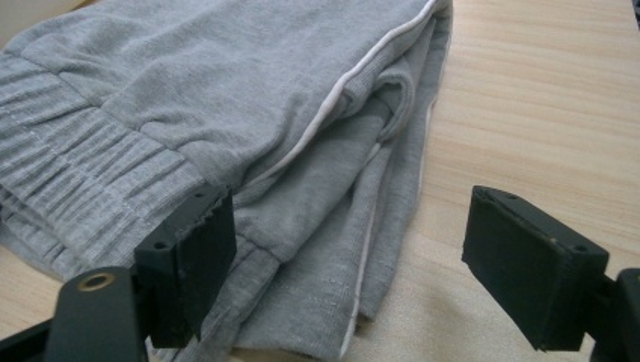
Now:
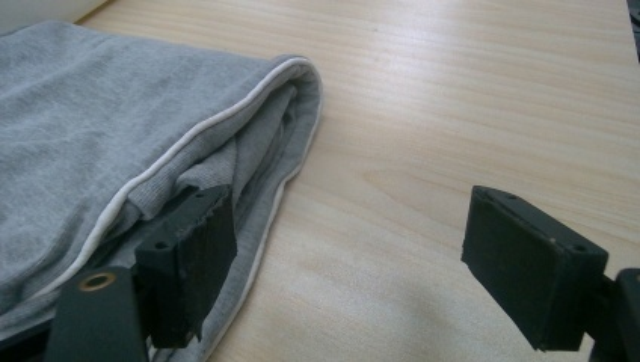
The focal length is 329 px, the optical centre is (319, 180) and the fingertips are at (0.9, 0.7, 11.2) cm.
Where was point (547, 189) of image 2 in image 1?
[551, 198]
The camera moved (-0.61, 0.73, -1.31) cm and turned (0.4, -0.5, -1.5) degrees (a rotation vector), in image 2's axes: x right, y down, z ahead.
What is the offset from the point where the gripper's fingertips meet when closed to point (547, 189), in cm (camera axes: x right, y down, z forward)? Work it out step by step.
In image 1: (551, 198)
Lens distortion: small
Corrected for the turn = (551, 198) rotated by (-0.4, 0.5, 1.5) degrees = (555, 207)
Disparity in y = 207 - 189 = 18 px
Pixels from centre = 207 - 180 = 27 px
Depth = (focal length × move down - pixels from centre × move ahead) / disparity = (329 × 0.73 - 27 × (-1.31)) / 18 = (240.17 - (-35.37)) / 18 = 275.54 / 18 = 15.3 cm
Right of the camera = (x - centre x) × depth / focal length = (547 - 319) × 15.3 / 329 = 10.6 cm
Down from the camera = (y - centre y) × depth / focal length = (189 - 180) × 15.3 / 329 = 0.4 cm
Offset = (right, down, depth) - fingertips = (10.6, 0.4, 15.3) - (0.9, 0.7, 11.2) = (9.7, -0.3, 4.1) cm
If I closed now, would that point be between the fingertips? no
